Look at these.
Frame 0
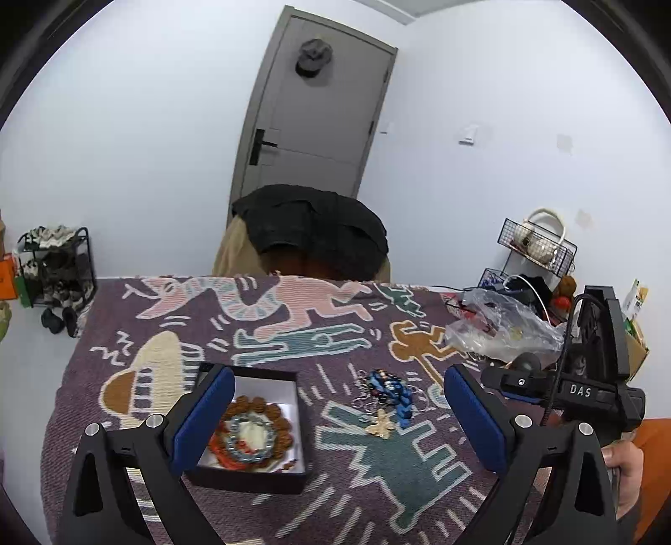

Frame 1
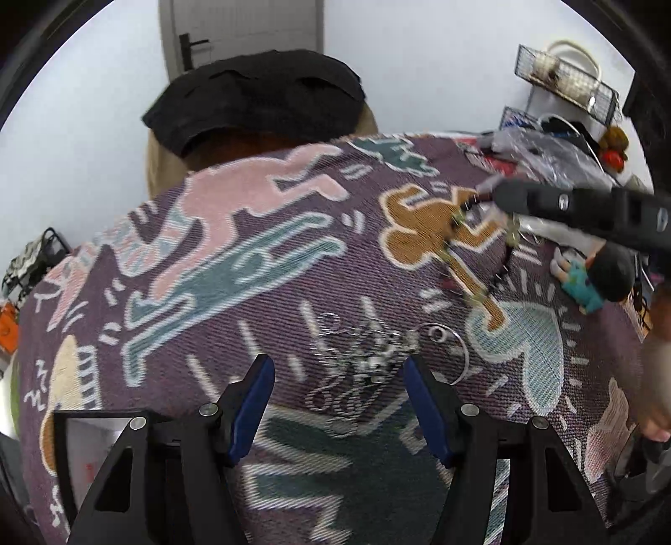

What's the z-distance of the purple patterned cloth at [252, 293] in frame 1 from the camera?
Around 20.0 cm

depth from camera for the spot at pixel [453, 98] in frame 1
Around 66.0 cm

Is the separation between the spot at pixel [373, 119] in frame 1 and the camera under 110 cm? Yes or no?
Yes

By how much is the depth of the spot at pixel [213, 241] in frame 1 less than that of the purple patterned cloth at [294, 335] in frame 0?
16.4 cm

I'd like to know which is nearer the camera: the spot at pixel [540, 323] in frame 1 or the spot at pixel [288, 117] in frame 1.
The spot at pixel [540, 323] in frame 1

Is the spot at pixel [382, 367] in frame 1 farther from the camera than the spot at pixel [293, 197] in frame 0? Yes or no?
No

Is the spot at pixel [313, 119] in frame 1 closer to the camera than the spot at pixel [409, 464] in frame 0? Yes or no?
No

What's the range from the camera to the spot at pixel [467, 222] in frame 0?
Around 103.0 cm

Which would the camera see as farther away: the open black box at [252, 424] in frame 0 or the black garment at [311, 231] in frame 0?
The black garment

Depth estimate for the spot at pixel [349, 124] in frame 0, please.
Around 151.7 cm

